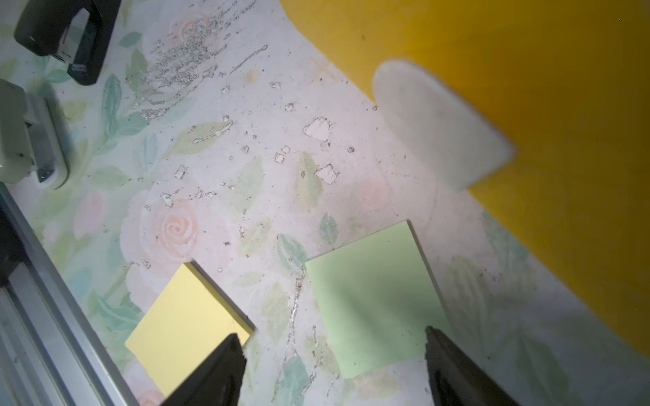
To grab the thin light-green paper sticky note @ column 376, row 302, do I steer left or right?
I'm going with right.
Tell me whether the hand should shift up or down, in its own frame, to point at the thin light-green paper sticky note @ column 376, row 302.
Go down.
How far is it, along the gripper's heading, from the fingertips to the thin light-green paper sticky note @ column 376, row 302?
Something like 5.2 cm.
